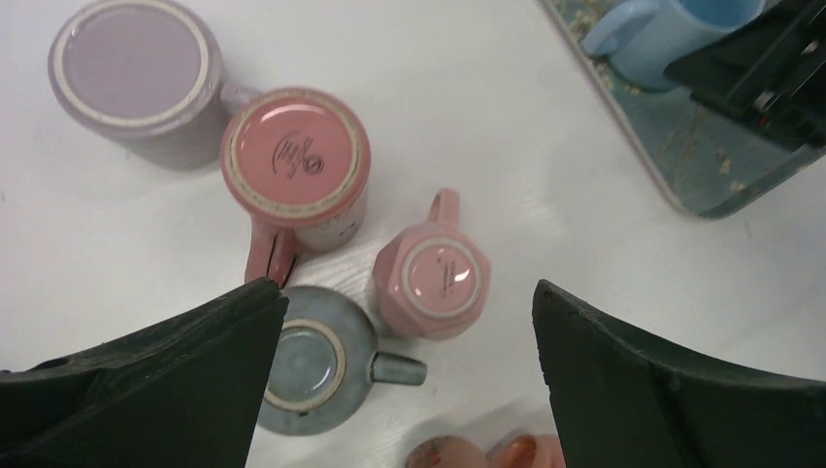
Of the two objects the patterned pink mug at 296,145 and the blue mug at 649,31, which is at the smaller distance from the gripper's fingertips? patterned pink mug
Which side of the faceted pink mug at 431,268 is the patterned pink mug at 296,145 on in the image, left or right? left
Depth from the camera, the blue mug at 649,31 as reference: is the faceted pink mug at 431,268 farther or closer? closer
